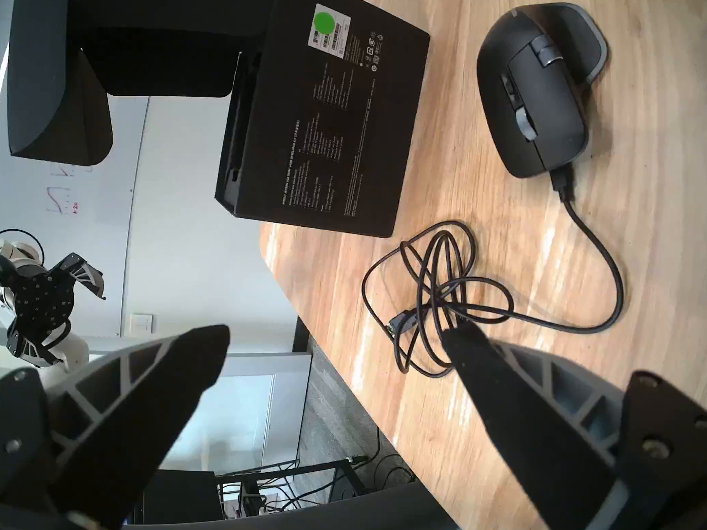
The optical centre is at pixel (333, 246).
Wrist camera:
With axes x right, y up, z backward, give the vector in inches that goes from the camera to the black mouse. [4.3, 3.9, -6.0]
